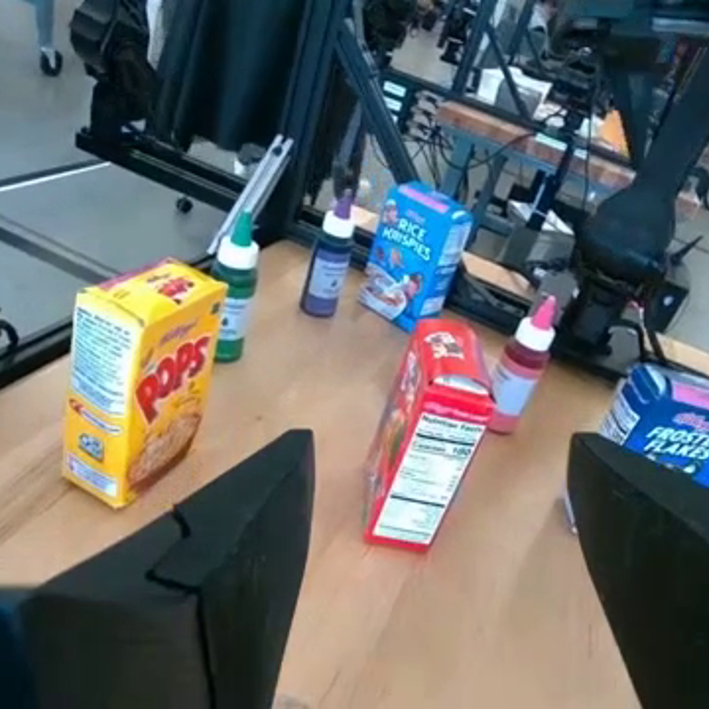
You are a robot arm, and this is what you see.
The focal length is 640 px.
[request] What's your best estimate of how long the orange cereal box is in cm? Answer in JSON.
[reply] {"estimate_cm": 13}
[request] Which is farther away in this picture, the orange cereal box or the bottle at (237, 253)? Answer in JSON.
[reply] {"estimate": "bottle"}
[request] Can you measure the bottle at (237, 253) to the orange cereal box at (144, 316) in cm? Answer in JSON.
[reply] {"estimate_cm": 16}
